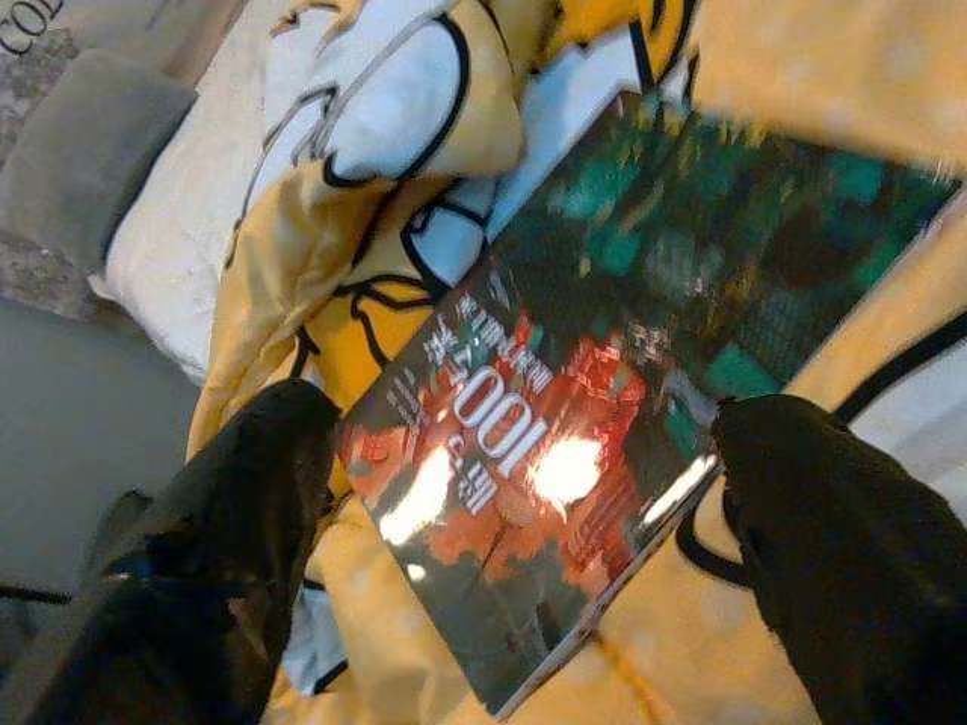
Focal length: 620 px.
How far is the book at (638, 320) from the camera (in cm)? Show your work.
Real size: about 19.1 cm
Opposite edges: (413, 588), (792, 139)
Size in the image = sqrt((792 - 413)^2 + (588 - 139)^2) = 588 px
Distance = focal length * real size / size in the image = 620 * 19.1 / 588 = 20.1 cm
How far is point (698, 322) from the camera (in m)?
0.180
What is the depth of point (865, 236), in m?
0.156
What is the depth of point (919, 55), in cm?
16.7
